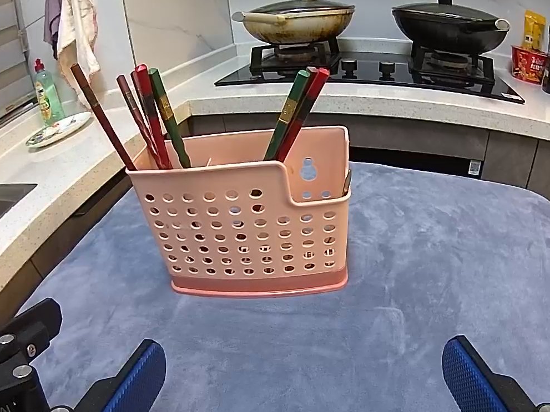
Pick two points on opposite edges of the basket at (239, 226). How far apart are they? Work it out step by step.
Physical size ≈ 15.9 cm
Opposite edges: (236, 132), (247, 296)
Apparent size = sqrt((247 - 236)^2 + (296 - 132)^2) = 164 px
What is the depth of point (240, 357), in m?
0.286
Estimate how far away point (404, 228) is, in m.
0.407
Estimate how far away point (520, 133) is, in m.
0.580
